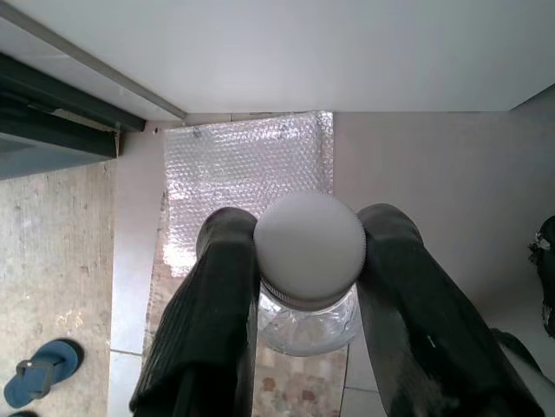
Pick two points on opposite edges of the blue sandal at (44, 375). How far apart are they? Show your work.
Physical size ≈ 8.7 cm
Endpoints: (31, 357), (52, 386)
Size in the image = √((52 - 31)² + (386 - 357)²) = 36 px
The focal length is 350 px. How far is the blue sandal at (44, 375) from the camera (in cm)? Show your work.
Distance = focal length · physical size / size in the image = 350 · 8.7 / 36 = 84.6 cm
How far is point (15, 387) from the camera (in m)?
0.841
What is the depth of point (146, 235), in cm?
71.4
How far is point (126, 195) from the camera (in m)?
0.724
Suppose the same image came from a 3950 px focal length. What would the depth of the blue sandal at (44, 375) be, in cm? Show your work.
Distance = focal length · physical size / size in the image = 3950 · 8.7 / 36 = 954.6 cm
